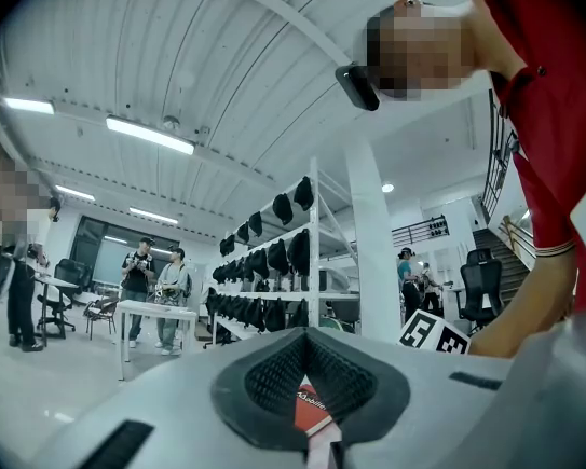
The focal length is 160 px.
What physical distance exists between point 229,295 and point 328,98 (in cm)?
249.4

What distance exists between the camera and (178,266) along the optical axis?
7.540 ft

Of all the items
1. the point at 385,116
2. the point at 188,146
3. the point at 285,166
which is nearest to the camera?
the point at 385,116

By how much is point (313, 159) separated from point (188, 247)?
5.07 meters

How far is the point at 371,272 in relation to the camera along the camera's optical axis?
1.09 meters

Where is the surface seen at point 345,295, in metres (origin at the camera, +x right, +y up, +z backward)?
(0.373, -0.433, -1.064)

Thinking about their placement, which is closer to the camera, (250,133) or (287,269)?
(287,269)

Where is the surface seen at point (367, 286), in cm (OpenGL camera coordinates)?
(54.0, -37.2, -107.6)

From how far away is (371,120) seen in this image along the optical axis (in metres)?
1.59

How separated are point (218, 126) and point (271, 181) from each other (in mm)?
1238

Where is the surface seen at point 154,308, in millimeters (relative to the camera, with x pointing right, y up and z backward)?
(-1452, -742, -1313)

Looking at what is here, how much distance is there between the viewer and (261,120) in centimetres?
181.2

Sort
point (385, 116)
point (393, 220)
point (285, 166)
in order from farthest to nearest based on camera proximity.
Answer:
1. point (393, 220)
2. point (285, 166)
3. point (385, 116)

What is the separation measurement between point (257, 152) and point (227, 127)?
1.838 ft

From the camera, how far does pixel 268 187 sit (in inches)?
108.33

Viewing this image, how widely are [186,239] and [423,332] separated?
5.87 meters

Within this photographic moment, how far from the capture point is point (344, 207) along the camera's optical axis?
1.62 m

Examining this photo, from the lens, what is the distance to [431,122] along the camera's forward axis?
58.61 inches

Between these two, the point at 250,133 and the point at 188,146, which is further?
the point at 250,133

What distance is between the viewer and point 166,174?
102.59 inches

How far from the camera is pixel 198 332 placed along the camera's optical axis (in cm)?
299.2

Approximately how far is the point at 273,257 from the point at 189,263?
4.59 metres

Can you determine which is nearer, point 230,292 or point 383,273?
point 383,273
